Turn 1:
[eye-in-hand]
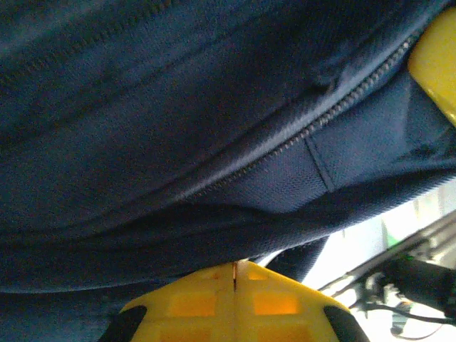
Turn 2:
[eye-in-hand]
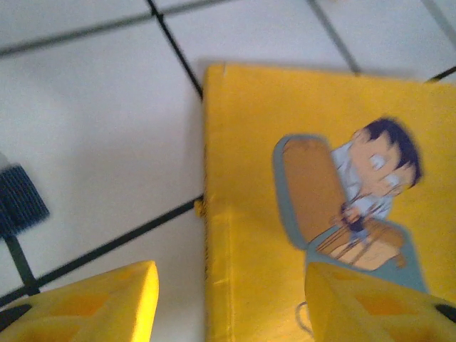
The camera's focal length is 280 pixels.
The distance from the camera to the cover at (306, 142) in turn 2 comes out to 15 cm.
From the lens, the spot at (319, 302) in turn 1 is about 6 cm away.
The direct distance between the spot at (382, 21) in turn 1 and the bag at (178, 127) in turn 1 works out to 6 cm.
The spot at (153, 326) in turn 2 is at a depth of 11 cm.
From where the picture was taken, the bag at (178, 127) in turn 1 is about 8 cm away.
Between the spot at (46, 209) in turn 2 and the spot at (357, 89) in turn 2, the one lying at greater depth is the spot at (357, 89) in turn 2.
